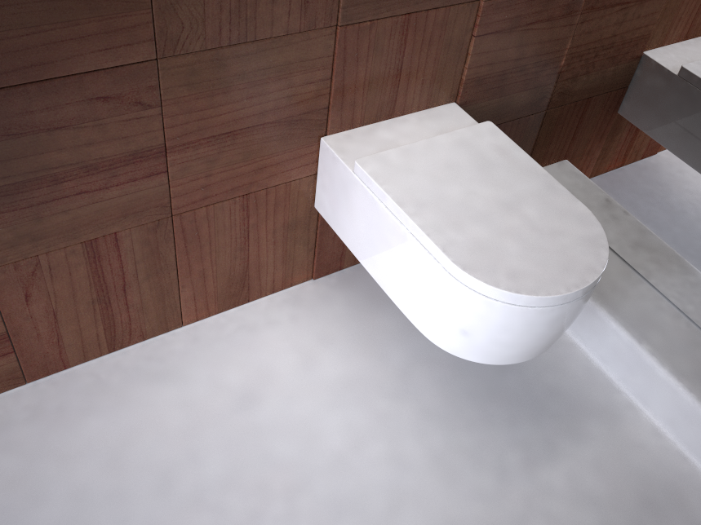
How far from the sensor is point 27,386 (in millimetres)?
1415

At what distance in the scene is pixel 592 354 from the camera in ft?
5.29

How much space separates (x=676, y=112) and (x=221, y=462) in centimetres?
111

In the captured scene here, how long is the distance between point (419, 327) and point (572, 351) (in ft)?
1.64

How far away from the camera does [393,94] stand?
142 centimetres

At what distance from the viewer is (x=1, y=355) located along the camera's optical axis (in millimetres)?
1334

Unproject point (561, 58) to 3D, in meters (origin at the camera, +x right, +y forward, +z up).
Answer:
(0.47, 1.62, 0.46)

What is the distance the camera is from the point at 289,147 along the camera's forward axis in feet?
4.50

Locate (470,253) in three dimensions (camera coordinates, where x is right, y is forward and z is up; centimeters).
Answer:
(20, 117, 1)

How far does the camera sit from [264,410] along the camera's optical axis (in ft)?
4.70

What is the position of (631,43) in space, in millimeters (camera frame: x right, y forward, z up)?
(572, 1463, 446)

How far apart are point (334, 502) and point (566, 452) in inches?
19.0

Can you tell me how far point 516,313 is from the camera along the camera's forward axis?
1.14 m

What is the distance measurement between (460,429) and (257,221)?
1.92 ft

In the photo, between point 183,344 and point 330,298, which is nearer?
point 183,344

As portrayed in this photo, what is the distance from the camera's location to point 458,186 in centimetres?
129

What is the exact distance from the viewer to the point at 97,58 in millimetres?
1054

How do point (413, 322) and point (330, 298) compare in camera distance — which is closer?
point (413, 322)

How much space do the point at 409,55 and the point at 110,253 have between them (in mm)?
661

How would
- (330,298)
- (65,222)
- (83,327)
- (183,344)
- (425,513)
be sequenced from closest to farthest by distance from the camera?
(65,222)
(425,513)
(83,327)
(183,344)
(330,298)

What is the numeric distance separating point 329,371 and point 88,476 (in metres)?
0.50

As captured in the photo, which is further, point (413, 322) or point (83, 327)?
point (83, 327)

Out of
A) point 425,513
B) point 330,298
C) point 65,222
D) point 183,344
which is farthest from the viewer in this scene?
point 330,298
